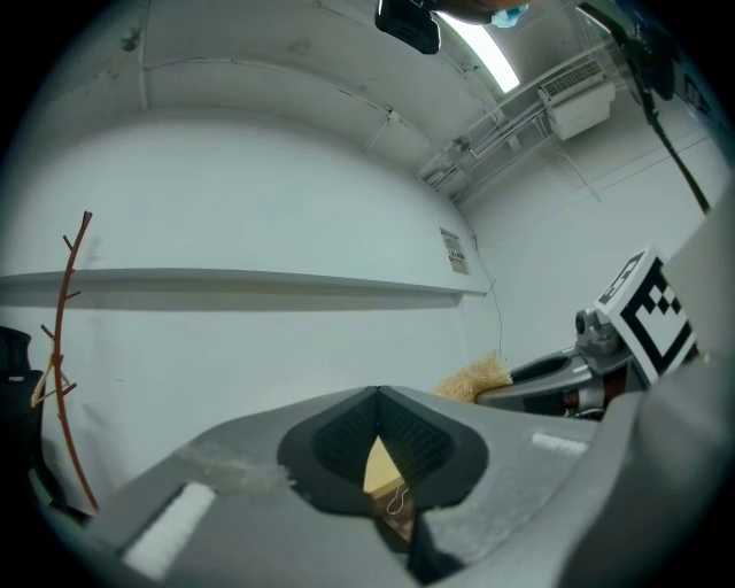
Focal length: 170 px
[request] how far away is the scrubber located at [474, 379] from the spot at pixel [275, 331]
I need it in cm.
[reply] roughly 86.9 cm
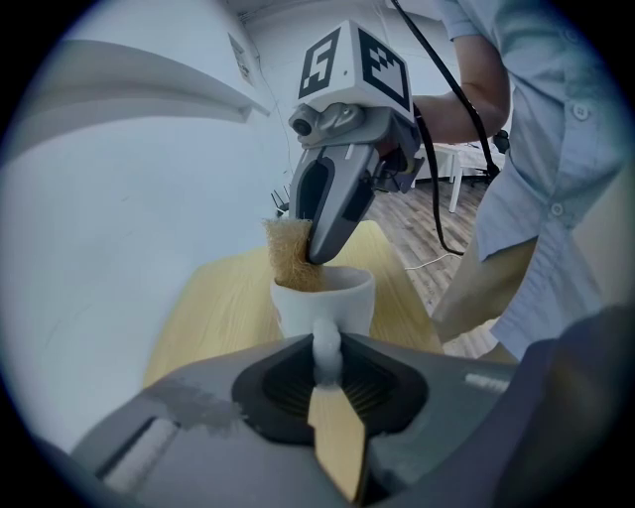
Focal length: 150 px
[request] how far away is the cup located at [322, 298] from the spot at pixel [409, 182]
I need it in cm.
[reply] roughly 15.8 cm
